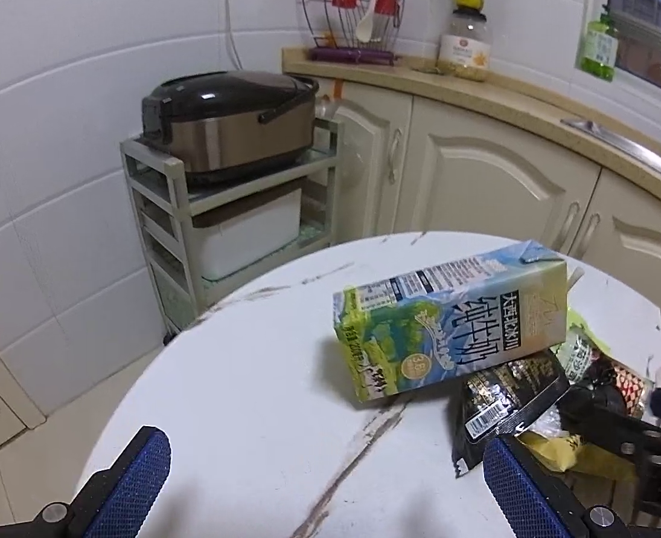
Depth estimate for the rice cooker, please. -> Approx. 0.706 m
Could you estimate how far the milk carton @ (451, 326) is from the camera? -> Approx. 0.208 m
